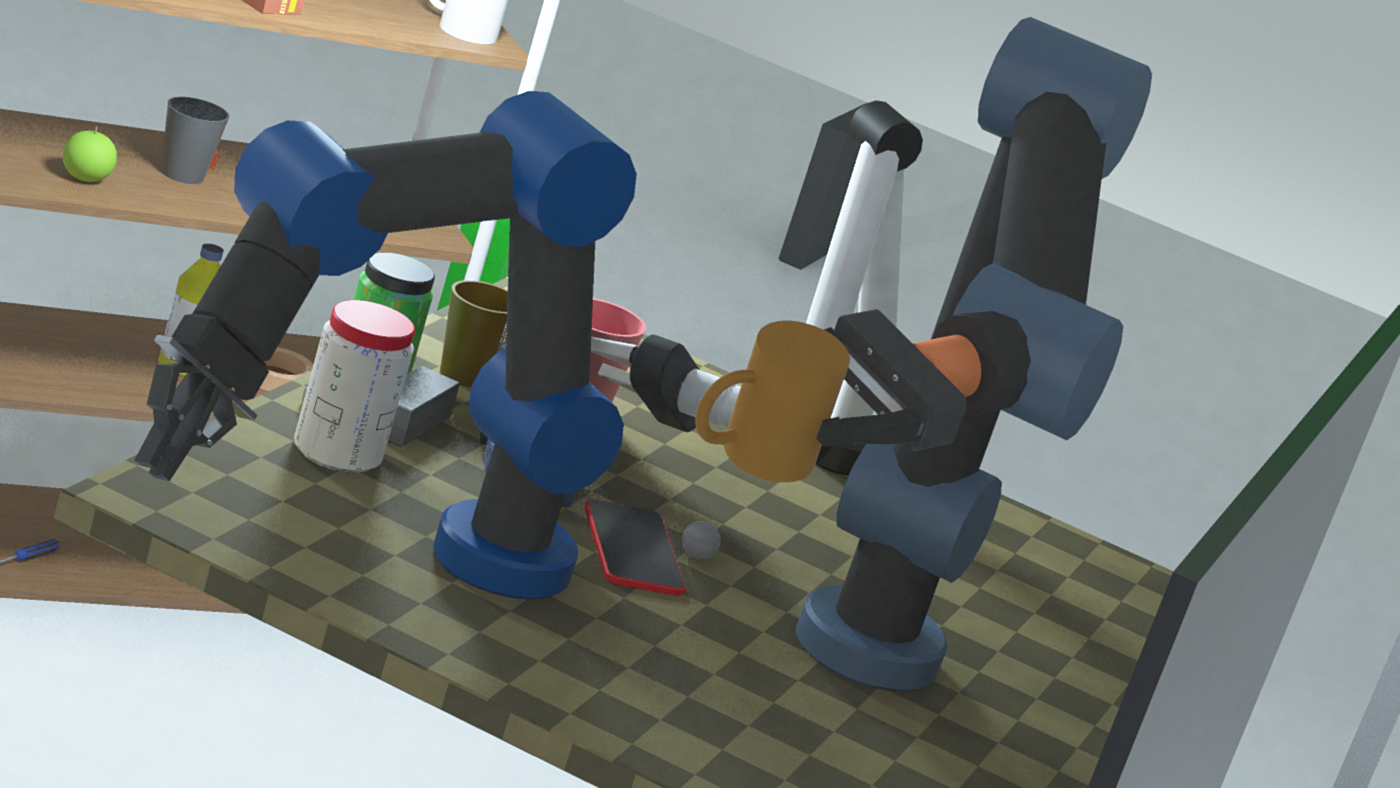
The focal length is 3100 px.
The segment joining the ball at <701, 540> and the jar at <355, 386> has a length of 1.2 ft.
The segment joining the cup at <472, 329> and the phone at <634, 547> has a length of 1.1 ft.
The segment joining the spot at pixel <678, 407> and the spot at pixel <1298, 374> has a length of 12.7 ft.
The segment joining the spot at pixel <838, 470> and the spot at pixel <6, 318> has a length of 5.0 ft.
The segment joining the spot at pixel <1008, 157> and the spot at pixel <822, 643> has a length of 1.6 ft.
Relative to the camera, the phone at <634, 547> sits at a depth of 9.4 ft.
